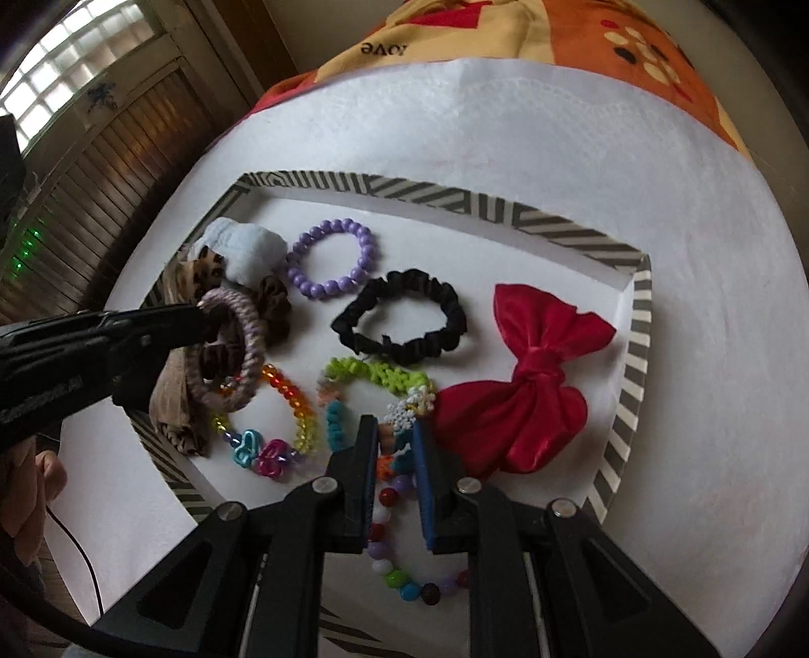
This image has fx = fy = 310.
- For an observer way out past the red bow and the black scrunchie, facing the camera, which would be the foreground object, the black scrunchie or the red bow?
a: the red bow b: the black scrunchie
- b
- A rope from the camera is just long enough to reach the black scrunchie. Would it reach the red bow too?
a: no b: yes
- b
